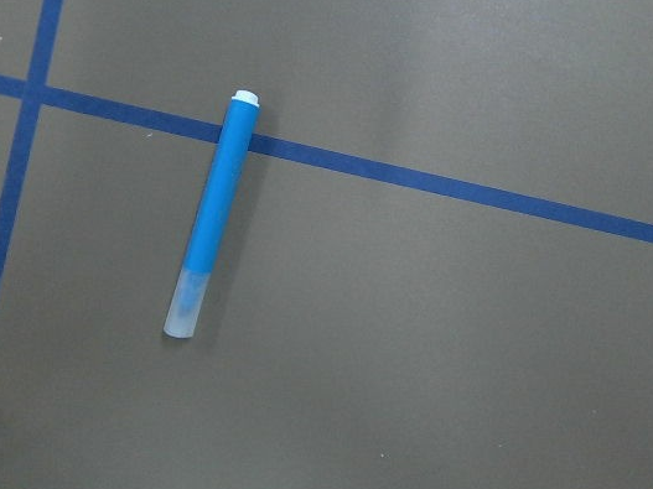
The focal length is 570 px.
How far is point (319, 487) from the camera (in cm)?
31.5
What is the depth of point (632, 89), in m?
0.319
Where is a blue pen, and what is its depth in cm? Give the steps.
Position in the image: (213, 217)
Edges: (176, 337), (249, 91)
Size in pixels = √((249 - 176)² + (337 - 91)²) = 257 px
Actual size ≈ 13.4 cm
Distance = focal length · actual size / size in pixels = 570 · 13.4 / 257 = 29.7 cm
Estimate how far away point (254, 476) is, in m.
0.314
